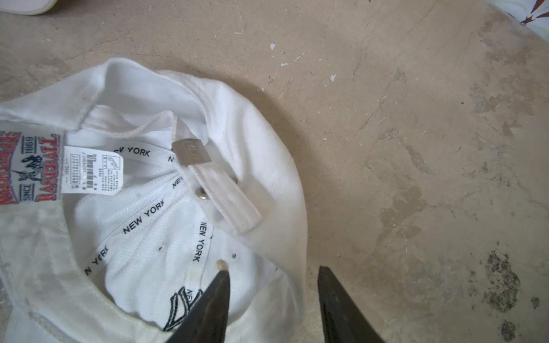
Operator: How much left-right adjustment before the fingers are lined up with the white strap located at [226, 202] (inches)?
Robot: Looks like 1.1 in left.
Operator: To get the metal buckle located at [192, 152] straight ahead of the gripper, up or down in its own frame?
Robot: It's up.
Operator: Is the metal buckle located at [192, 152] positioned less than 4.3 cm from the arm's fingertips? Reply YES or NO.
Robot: NO
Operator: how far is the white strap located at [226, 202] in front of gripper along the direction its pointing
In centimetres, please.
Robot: 2.7 cm from the fingertips.
